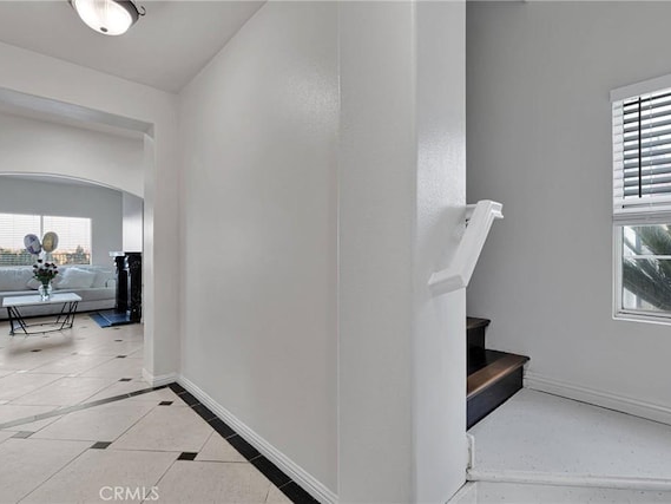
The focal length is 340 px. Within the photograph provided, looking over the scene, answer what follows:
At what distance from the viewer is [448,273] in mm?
1052

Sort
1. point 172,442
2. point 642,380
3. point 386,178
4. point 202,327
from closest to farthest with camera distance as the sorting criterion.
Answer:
point 386,178
point 642,380
point 172,442
point 202,327

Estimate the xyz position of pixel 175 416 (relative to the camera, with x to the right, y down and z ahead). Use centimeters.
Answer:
(-120, 123, 253)

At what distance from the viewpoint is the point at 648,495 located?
1243 millimetres

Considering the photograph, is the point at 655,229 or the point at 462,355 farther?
the point at 655,229

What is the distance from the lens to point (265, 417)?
2.01 m

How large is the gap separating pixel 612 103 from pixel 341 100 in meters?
1.66

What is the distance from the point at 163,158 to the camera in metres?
3.15

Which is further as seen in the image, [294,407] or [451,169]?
[294,407]

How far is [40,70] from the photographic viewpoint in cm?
260

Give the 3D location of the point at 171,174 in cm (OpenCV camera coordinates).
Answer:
(-154, -73, 319)

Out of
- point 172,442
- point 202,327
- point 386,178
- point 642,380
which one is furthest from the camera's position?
point 202,327

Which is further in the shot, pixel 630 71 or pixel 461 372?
pixel 630 71

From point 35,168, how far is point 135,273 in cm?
226

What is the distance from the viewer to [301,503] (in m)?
1.64

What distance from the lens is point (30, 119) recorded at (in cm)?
466

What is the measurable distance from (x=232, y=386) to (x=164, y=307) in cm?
125

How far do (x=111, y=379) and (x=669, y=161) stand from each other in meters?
4.54

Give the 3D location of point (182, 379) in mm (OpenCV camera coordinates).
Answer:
(-1405, 1169, 3103)

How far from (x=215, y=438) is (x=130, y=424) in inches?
27.3

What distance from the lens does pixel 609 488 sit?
1.26 metres

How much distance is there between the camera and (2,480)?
1804mm

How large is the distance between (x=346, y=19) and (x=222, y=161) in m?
1.53
